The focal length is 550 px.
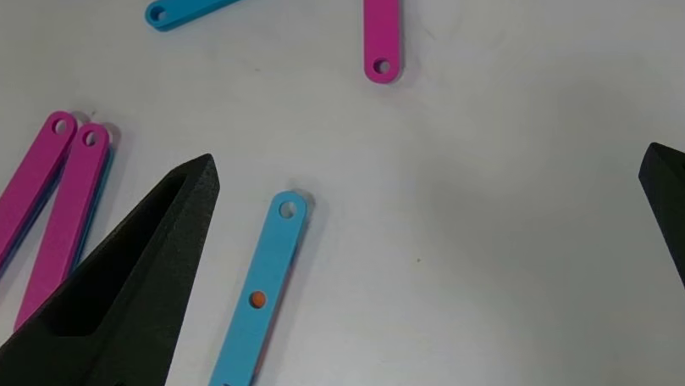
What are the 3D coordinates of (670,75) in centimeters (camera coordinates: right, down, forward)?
(17.9, -6.4, 28.6)

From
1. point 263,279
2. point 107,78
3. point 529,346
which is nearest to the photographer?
point 529,346

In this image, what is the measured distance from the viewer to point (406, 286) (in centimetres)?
29.4

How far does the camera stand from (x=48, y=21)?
365 millimetres

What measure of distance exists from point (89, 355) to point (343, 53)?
26.7cm

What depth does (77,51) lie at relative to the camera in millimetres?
357

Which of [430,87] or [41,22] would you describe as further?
[41,22]

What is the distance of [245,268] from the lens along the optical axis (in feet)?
1.03

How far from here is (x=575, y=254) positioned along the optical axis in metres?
0.28

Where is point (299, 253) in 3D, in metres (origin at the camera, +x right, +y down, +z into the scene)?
(-0.023, 0.033, 0.309)

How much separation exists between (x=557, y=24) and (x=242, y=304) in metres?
0.23

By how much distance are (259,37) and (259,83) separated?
2.9 centimetres

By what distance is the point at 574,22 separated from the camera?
0.985 feet

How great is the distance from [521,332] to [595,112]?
0.412 feet

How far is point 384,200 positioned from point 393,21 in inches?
3.94

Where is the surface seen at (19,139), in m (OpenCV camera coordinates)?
(-0.197, -0.033, 0.354)

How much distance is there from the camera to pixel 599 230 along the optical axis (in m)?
0.28

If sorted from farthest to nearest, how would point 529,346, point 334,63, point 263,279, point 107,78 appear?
1. point 107,78
2. point 334,63
3. point 263,279
4. point 529,346

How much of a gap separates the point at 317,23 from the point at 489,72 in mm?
106

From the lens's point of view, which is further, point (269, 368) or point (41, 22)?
point (41, 22)

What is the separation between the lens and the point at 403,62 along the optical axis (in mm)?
315

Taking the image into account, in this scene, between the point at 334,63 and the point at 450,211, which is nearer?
the point at 450,211

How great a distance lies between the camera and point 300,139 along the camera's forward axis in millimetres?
320
